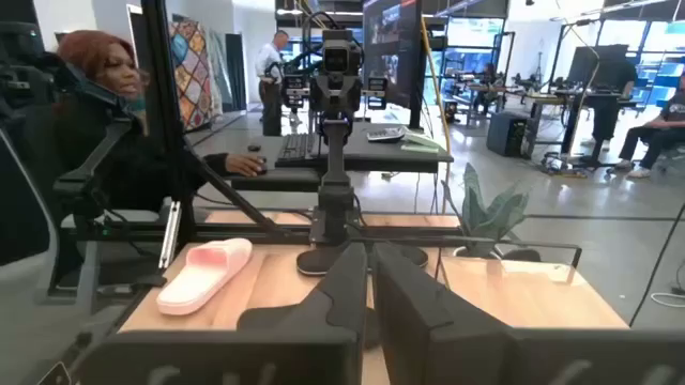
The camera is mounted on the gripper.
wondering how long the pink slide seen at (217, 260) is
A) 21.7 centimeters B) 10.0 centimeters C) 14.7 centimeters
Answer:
A
